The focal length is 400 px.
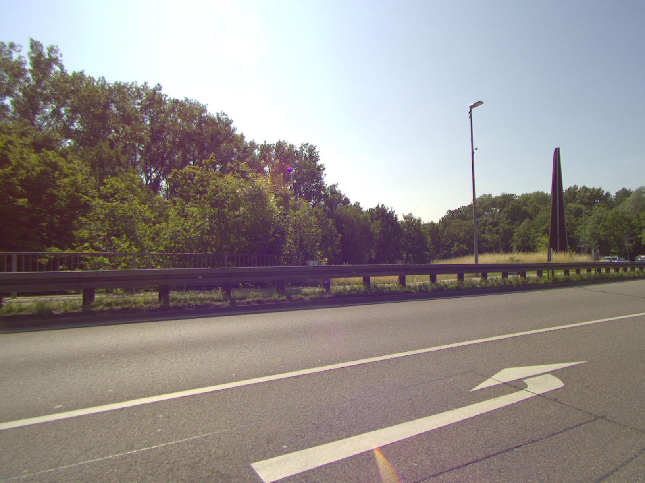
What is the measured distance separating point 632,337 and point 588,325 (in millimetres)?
961

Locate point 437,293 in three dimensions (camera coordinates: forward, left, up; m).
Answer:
(11.34, -3.27, -1.42)

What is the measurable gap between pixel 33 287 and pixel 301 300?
5.06 meters

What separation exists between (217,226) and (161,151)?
6699 centimetres

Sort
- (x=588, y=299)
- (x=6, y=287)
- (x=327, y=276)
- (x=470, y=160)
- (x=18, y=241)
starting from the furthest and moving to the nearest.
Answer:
(x=470, y=160), (x=18, y=241), (x=588, y=299), (x=327, y=276), (x=6, y=287)

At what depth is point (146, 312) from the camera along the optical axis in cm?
716

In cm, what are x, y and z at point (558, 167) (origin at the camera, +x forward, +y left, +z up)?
(4277, -2507, 759)

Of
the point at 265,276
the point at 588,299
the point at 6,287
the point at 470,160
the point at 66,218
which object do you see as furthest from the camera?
the point at 470,160

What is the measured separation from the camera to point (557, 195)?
42763 millimetres

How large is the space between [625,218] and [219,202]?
3679 inches

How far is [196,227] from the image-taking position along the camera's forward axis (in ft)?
40.2

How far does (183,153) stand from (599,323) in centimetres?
7672

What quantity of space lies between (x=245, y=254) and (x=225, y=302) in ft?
12.6

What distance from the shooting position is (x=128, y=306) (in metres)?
7.19

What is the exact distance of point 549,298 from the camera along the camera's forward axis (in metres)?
11.6

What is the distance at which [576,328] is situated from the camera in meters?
7.65

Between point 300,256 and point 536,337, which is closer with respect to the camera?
point 536,337

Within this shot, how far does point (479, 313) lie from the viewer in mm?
8816

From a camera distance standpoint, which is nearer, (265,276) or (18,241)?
(265,276)

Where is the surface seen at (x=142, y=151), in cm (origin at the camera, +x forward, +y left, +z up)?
(4845, 2221, 1065)

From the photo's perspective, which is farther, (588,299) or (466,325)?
(588,299)

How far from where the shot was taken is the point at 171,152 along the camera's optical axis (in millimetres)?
61613

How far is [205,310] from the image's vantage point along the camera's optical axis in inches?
304
